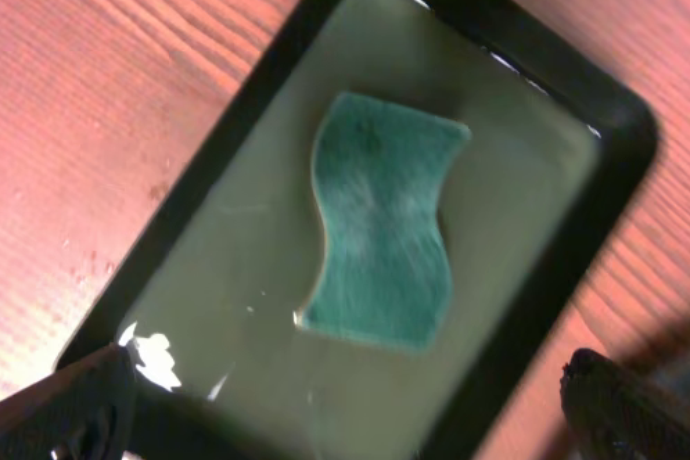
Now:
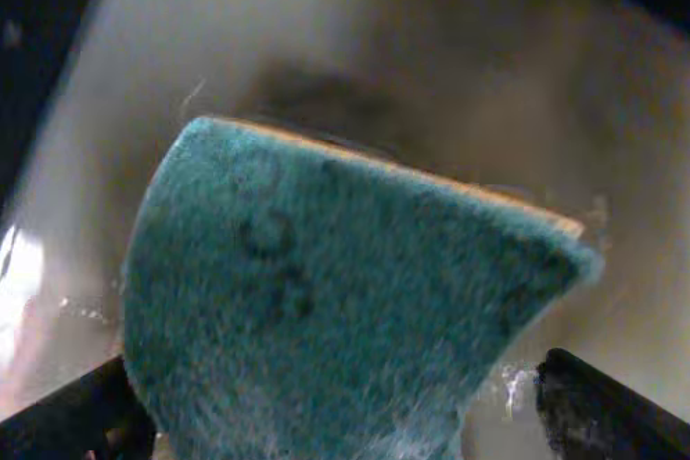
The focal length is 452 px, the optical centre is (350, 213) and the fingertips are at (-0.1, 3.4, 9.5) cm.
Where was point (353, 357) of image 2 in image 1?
[392, 165]
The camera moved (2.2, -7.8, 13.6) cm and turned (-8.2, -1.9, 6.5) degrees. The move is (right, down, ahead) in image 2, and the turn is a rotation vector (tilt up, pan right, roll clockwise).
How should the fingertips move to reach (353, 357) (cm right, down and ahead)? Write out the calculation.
Same point in image 1: (392, 165)
Lens distortion: small
With the camera's turn undone = (392, 165) rotated by (8.2, 1.9, -6.5) degrees = (399, 92)
Shift in y = 92 − 357 = -265 px
Pixels from centre = 92 − 213 = -121 px
Depth = (focal length × move down − pixels from centre × move ahead) / shift = (452 × (-7.8) − (-121) × 13.6) / (-265) = (-3525.6 − (-1645.6)) / (-265) = -1880 / (-265) = 7.1 cm
Right of the camera = (x − centre x) × depth / focal length = (353 − 350) × 7.1 / 452 = 0.0 cm
Down from the camera = (y − centre y) × depth / focal length = (357 − 213) × 7.1 / 452 = 2.3 cm
Offset = (right, down, depth) − fingertips = (0.0, 2.3, 7.1) − (-0.1, 3.4, 9.5) = (0.1, -1.1, -2.4) cm
Would closing now pinch that exact spot? no
